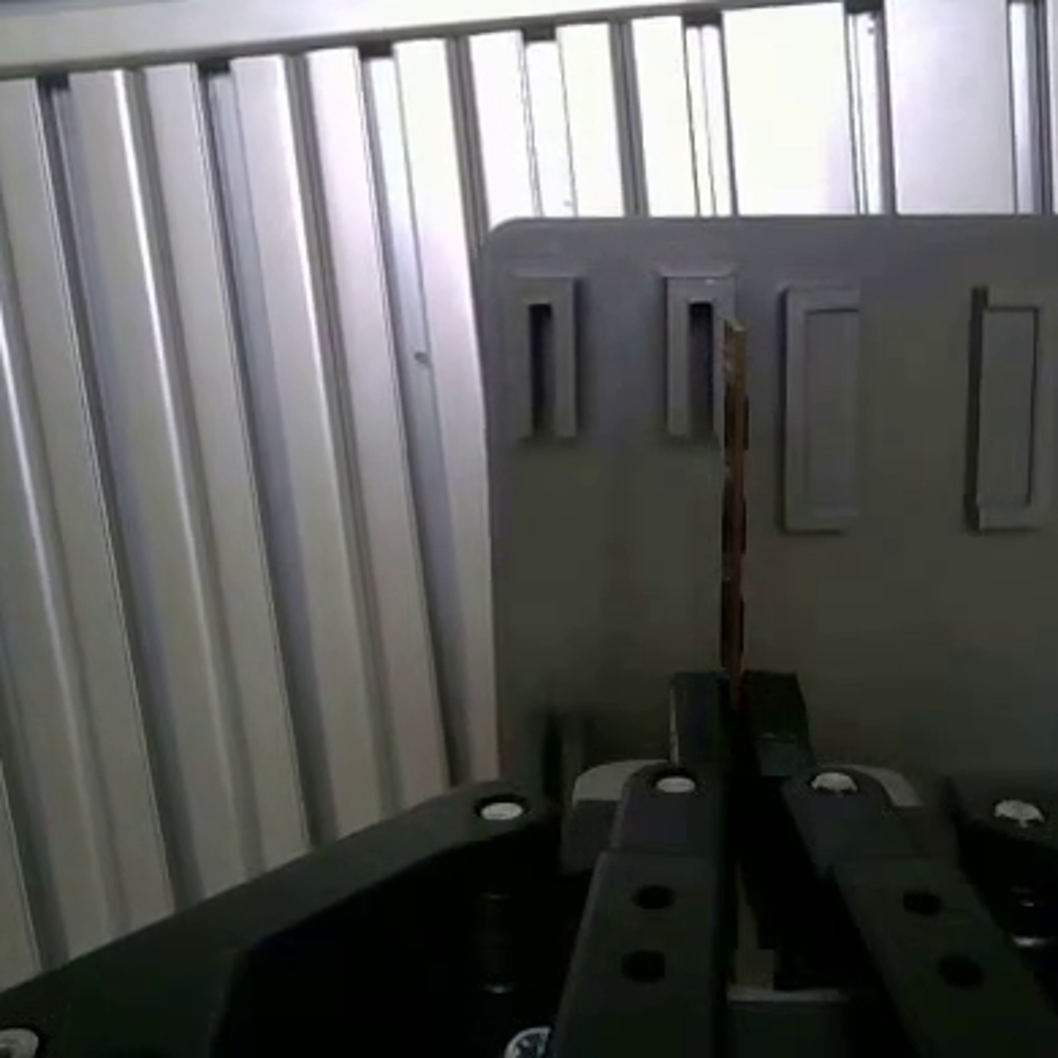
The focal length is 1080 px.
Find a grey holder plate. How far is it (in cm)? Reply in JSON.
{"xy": [1026, 473], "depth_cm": 25.9}
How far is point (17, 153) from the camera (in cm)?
26.1
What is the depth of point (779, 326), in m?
0.255
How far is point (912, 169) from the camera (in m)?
0.262
